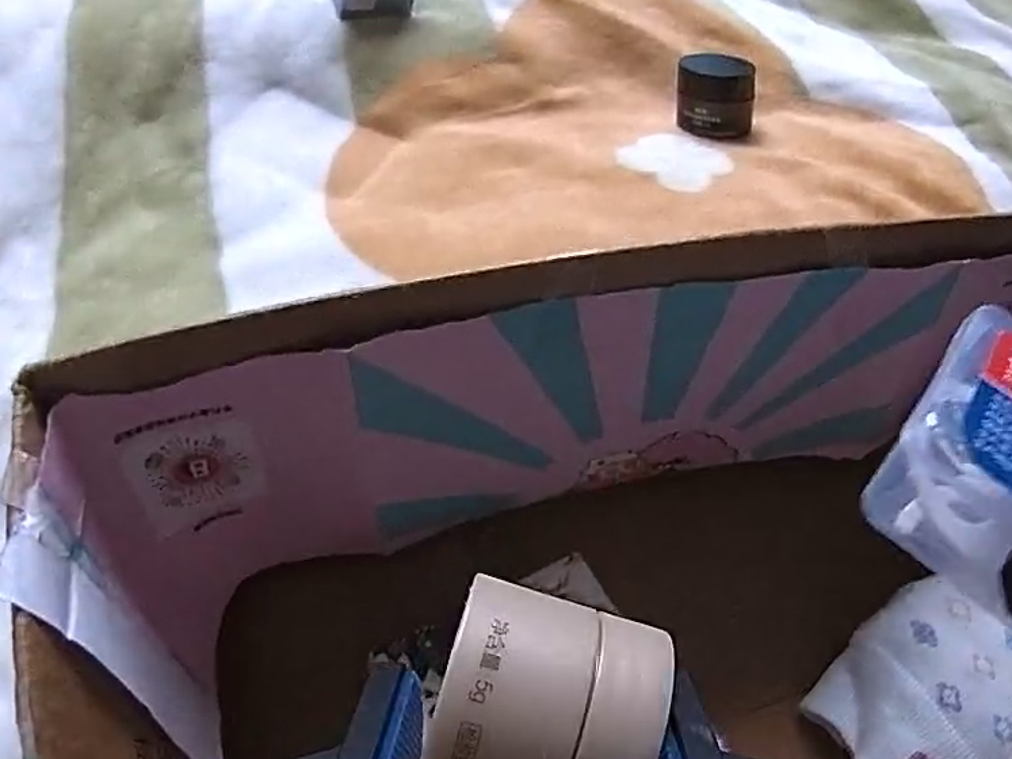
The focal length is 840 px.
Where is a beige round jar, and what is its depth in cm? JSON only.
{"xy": [552, 729], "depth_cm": 9.9}
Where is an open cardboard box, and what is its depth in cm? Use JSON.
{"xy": [531, 286], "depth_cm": 16.0}
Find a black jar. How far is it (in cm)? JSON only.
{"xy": [718, 92], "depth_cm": 32.7}
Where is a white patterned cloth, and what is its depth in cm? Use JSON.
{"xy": [938, 719], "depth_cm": 19.3}
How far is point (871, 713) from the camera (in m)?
0.20
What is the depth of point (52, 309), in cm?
27.8
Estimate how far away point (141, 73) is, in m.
0.32
